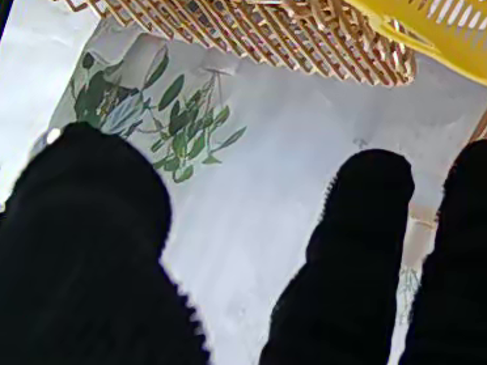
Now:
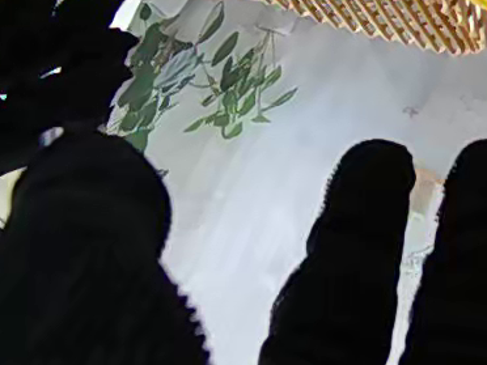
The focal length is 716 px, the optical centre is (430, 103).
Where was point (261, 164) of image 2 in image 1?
[215, 204]
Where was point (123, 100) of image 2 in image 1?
hidden
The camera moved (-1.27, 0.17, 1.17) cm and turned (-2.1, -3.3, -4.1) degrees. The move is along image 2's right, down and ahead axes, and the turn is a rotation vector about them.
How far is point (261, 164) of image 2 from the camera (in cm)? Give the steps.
Same point in image 1: (215, 204)
Lens distortion: small
Without the rotation = (215, 204) rotated by (2.1, 3.3, 4.1) degrees = (254, 162)
Parallax in x = 254 − 261 = -7 px, too small to triangulate
Depth ≈ 89.7 cm
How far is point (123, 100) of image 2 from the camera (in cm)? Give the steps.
Same point in image 1: hidden, so can't triangulate
Depth ≈ 109.4 cm
